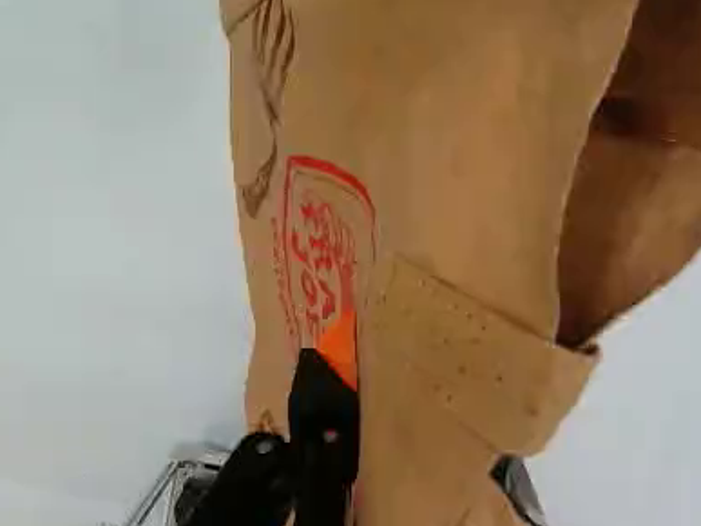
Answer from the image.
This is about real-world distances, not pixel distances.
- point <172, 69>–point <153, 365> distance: 62.4 cm
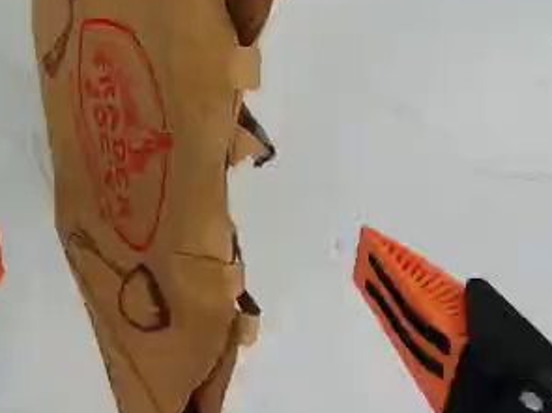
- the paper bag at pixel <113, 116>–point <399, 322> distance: 24.4 cm
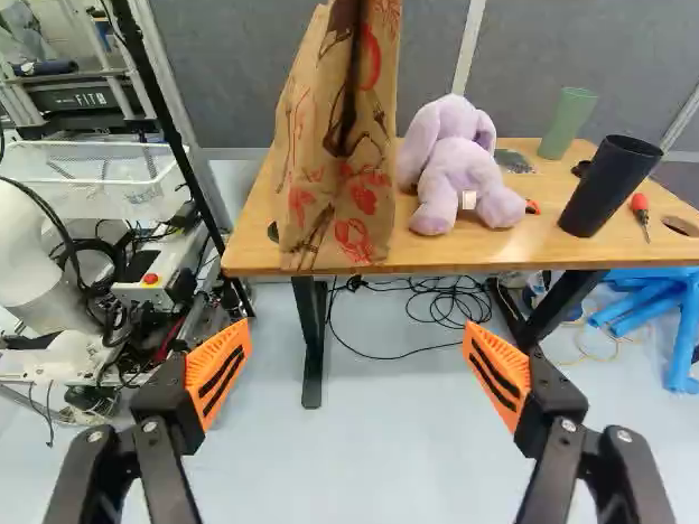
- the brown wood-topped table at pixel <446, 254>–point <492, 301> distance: 96.1 cm
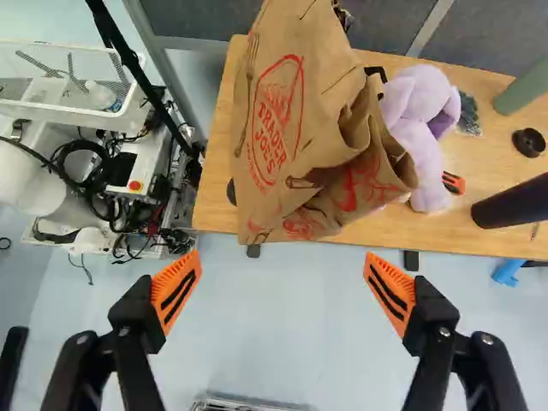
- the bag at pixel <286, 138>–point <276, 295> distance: 94.8 cm
